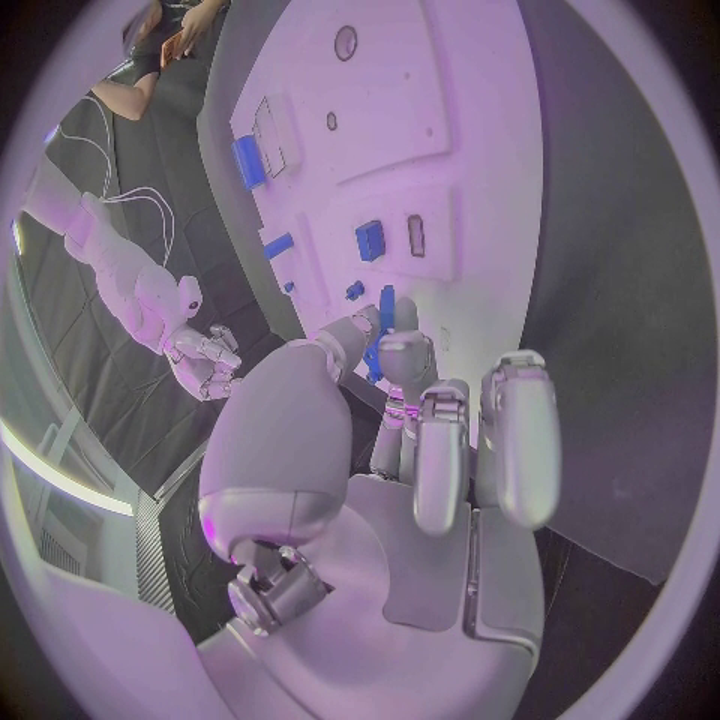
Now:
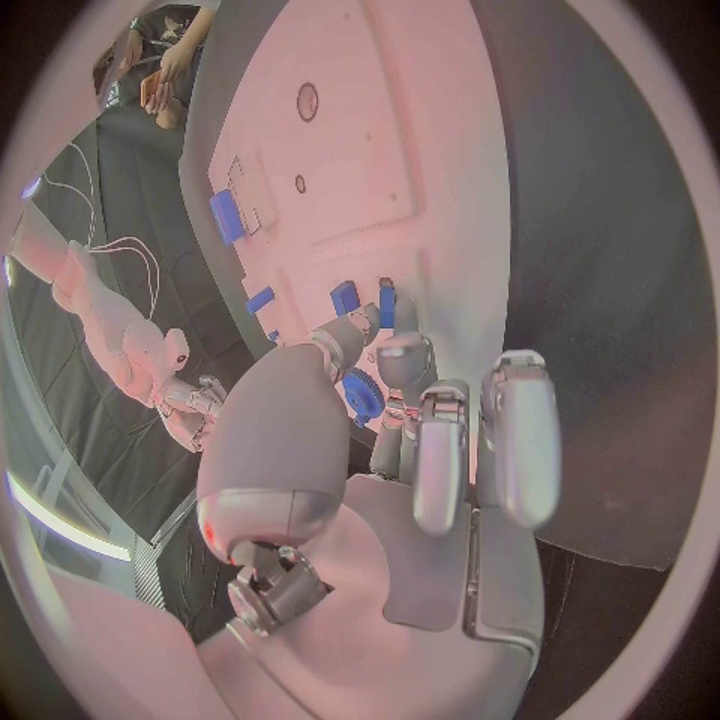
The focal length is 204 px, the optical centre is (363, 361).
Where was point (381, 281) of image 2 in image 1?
[410, 219]
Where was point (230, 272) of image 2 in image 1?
[246, 224]
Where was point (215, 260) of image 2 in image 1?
[231, 214]
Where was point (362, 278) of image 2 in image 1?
[389, 217]
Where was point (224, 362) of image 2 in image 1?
[235, 320]
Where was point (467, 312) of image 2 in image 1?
[496, 257]
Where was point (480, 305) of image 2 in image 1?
[510, 250]
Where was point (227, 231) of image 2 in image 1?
[247, 176]
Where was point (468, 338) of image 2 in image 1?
[495, 285]
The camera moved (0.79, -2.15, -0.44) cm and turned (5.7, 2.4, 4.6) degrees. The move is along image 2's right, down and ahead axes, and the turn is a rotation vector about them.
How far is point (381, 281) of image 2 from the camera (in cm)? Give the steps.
In image 1: (410, 219)
Lens distortion: too large to triangulate
Depth ≈ 13.4 cm
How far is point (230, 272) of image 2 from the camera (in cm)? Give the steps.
In image 1: (246, 224)
Lens distortion: too large to triangulate
Depth ≈ 39.4 cm
